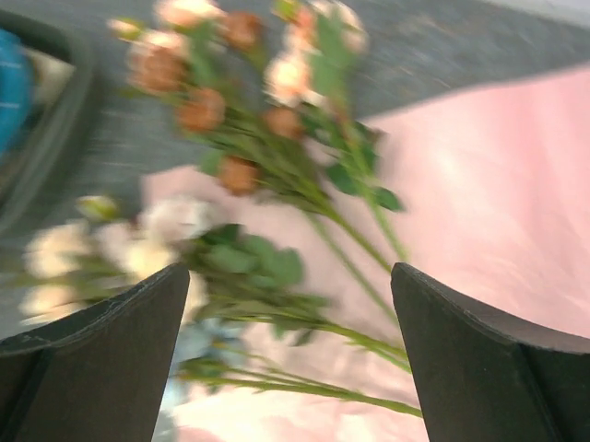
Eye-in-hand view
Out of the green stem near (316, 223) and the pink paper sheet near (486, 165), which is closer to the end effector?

the green stem

